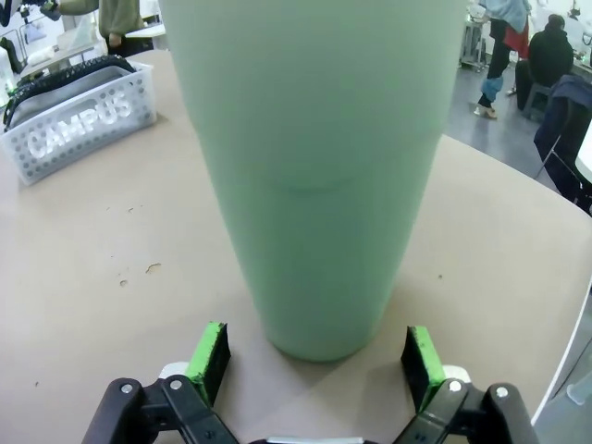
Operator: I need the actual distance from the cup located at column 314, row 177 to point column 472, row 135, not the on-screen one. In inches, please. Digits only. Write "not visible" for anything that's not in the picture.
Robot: 82.2
